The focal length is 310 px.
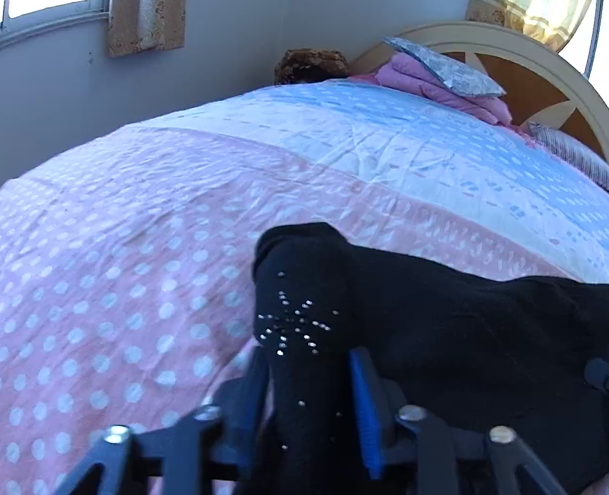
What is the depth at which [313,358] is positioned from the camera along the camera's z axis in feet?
0.338

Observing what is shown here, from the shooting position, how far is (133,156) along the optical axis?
303 millimetres

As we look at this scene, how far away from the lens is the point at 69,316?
13.5 cm

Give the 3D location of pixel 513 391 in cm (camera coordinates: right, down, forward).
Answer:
(10.1, 6.6, 11.0)

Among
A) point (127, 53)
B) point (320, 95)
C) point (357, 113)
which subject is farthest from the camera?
point (127, 53)

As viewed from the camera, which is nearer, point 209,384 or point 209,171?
point 209,384

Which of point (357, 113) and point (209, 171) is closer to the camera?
point (209, 171)

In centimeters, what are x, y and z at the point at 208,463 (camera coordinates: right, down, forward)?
(-2.3, 5.1, 5.7)

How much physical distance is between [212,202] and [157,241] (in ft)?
0.201

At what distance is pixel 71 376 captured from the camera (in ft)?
0.360

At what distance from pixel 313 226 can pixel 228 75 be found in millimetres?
1598

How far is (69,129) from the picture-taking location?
0.850 metres

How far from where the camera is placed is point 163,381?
12.1 cm

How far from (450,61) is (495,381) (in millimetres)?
1363

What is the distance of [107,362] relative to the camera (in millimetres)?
121

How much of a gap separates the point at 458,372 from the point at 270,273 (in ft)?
0.315

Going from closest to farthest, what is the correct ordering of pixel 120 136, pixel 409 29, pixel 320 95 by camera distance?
pixel 120 136, pixel 320 95, pixel 409 29

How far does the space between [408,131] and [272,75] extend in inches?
58.58

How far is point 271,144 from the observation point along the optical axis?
36.7 cm

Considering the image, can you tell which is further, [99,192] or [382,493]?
[99,192]

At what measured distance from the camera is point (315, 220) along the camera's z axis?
242 mm

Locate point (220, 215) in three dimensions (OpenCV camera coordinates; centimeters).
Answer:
(-6.3, -2.4, 22.4)

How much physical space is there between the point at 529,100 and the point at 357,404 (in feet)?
5.921
